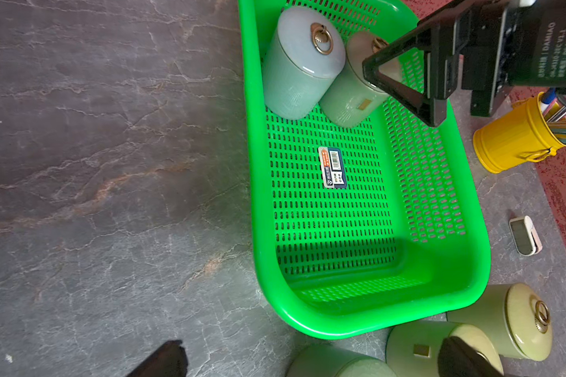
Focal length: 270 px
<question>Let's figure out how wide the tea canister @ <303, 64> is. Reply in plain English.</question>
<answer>It's about 0.077 m across.</answer>
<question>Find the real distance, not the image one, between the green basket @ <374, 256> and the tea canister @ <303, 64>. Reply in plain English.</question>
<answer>I'd say 0.227 m.</answer>
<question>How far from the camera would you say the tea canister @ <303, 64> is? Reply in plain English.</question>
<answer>About 0.264 m from the camera.</answer>
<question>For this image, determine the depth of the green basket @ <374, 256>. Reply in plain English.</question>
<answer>Roughly 0.342 m from the viewpoint.</answer>
